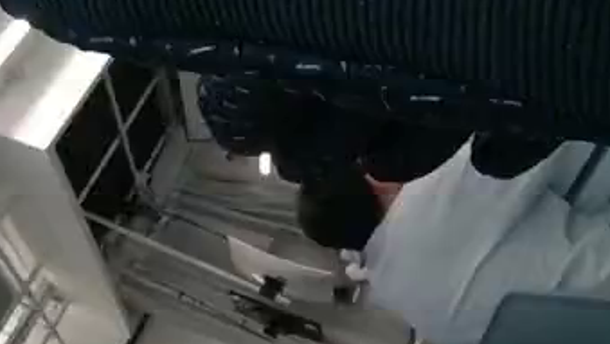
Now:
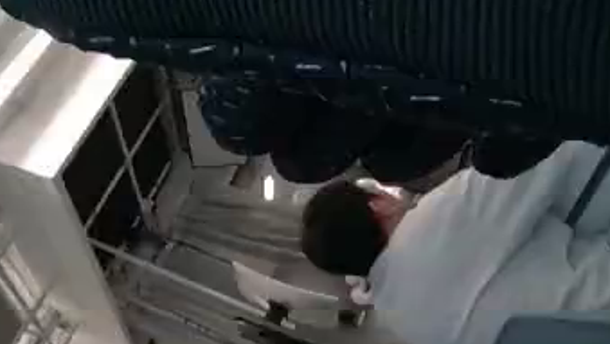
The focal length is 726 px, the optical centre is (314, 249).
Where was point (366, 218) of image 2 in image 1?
[363, 191]
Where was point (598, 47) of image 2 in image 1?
on the gripper
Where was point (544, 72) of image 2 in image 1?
on the gripper
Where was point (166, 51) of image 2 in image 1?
on the gripper
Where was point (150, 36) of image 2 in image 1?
on the gripper
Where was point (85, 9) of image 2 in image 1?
on the gripper
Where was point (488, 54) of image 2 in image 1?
on the gripper
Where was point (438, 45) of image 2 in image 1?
on the gripper
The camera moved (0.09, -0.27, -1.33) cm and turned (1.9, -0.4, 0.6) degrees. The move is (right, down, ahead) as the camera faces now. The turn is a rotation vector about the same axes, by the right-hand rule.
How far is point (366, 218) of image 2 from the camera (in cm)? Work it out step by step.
Match in image 1: (363, 191)
Lens distortion: small
Without the rotation = (363, 191) rotated by (-1.9, 0.4, -0.6) degrees = (368, 215)
Shift in y = 215 - 218 = -3 px, too small to triangulate
Estimated depth: about 132.5 cm
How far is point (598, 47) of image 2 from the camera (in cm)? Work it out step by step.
Match in image 1: it moves with the camera, so can't triangulate
Estimated depth: about 6.8 cm
